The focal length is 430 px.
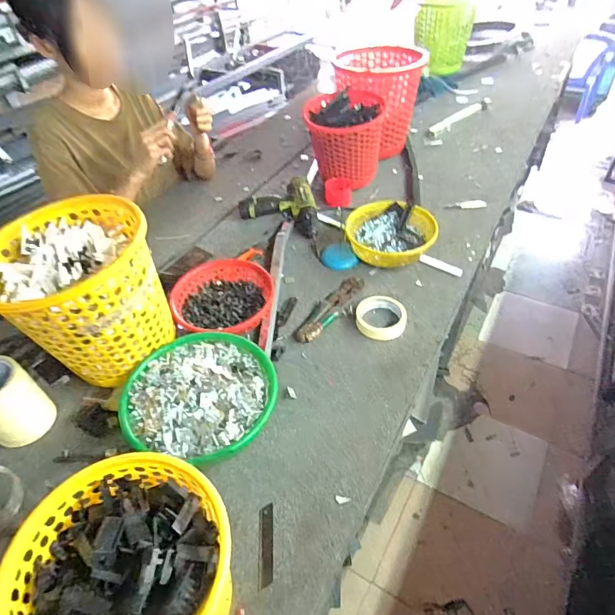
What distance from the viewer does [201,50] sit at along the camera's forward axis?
239.4 centimetres

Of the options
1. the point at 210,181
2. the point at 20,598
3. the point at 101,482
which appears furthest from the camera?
the point at 210,181

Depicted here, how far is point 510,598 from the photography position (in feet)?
4.45

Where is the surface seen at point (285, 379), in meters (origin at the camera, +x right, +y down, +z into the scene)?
(-0.039, 0.126, 0.739)

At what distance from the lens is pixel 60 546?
16.78 inches

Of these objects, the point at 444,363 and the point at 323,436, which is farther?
the point at 444,363

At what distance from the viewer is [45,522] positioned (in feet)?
1.38

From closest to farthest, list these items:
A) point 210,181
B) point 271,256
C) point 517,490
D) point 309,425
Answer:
1. point 309,425
2. point 271,256
3. point 210,181
4. point 517,490

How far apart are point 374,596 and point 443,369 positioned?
0.90m

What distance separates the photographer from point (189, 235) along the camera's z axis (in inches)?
41.95

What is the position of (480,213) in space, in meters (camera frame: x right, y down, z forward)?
(0.405, -0.218, 1.009)

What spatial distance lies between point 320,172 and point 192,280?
18.89 inches

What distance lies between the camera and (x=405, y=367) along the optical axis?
2.378 ft

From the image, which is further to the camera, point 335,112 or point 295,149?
point 295,149

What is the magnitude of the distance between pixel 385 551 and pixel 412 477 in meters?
0.27

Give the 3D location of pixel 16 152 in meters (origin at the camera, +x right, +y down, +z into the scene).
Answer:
(-1.249, -0.662, 1.850)

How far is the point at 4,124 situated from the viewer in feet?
5.87

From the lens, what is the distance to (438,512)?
1.54m

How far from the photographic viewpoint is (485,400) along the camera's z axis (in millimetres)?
1885

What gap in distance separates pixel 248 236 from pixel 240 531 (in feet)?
2.15

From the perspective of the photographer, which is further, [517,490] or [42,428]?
[517,490]

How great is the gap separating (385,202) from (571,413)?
4.266 feet

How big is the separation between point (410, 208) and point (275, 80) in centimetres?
208.2
